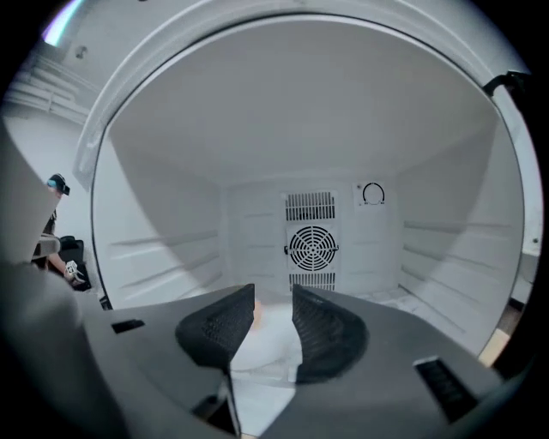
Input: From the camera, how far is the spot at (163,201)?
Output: 5.0 inches
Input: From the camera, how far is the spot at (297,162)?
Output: 7.1 inches
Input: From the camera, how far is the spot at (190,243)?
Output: 6.6 inches
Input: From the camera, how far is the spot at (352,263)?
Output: 8.4 inches
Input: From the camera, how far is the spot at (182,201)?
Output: 6.2 inches
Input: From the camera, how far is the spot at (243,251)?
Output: 9.9 inches
